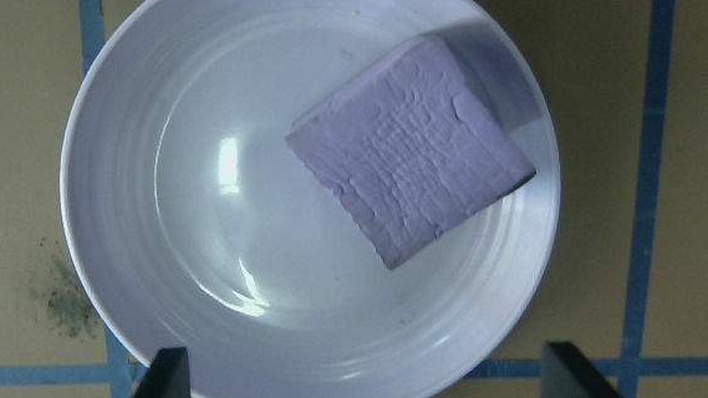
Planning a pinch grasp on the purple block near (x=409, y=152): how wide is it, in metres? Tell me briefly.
The estimated width of the purple block near (x=409, y=152) is 0.055 m.

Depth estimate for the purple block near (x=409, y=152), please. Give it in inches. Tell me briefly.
Looking through the camera, the purple block near (x=409, y=152) is about 7.4 in away.

